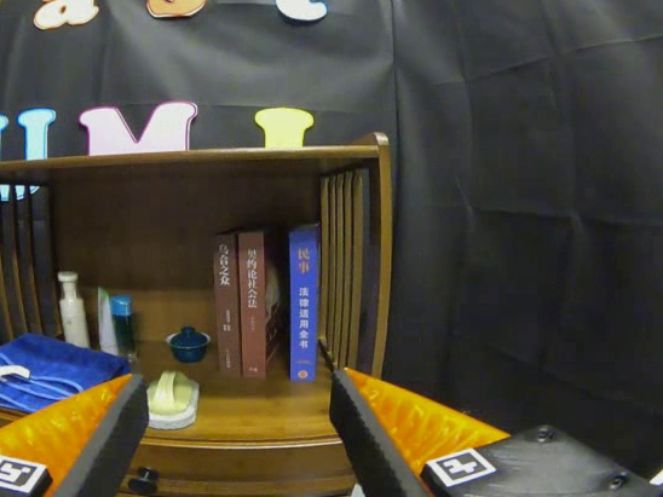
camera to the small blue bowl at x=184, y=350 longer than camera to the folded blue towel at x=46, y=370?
Yes.
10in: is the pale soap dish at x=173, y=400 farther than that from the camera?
Yes.
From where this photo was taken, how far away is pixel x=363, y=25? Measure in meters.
1.038
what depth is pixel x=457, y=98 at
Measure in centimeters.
95.4
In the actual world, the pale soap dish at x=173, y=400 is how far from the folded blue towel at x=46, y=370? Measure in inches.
7.4
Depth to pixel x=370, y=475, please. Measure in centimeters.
9.8
